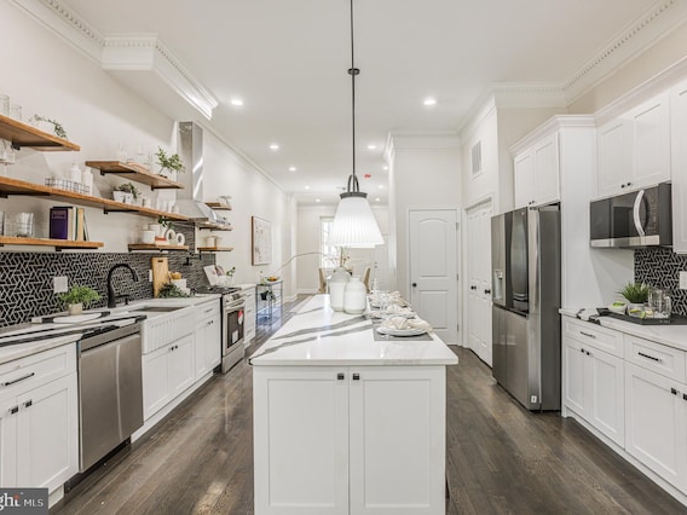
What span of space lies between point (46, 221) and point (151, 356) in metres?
1.21

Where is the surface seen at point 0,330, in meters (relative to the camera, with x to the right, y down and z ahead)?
(-1.99, 0.43, 2.23)

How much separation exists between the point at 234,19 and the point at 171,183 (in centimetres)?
171

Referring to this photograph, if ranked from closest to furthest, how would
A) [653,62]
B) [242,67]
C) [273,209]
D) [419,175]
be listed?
1. [653,62]
2. [242,67]
3. [419,175]
4. [273,209]

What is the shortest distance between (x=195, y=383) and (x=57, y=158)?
233 cm

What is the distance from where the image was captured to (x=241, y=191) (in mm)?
6846

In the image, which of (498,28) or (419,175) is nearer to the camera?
(498,28)

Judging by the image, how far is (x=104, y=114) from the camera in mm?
3301

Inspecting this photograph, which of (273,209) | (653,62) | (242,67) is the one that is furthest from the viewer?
(273,209)

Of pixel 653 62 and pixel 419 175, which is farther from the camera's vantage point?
pixel 419 175

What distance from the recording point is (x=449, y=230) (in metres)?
5.55

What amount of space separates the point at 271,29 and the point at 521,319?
3.29 meters

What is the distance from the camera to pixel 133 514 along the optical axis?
2.03 meters

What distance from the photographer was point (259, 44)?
328 centimetres

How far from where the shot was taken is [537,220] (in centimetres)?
314

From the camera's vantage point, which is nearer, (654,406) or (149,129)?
(654,406)

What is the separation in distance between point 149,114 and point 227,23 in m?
1.56

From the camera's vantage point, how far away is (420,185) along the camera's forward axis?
5592mm

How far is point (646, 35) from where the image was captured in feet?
9.63

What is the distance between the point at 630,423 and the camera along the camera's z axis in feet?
7.79

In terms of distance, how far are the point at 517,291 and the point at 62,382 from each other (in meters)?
3.47

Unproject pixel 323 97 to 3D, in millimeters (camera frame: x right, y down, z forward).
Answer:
(-227, -1843, 4323)

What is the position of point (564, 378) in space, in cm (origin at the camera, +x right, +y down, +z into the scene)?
(189, 104, 317)
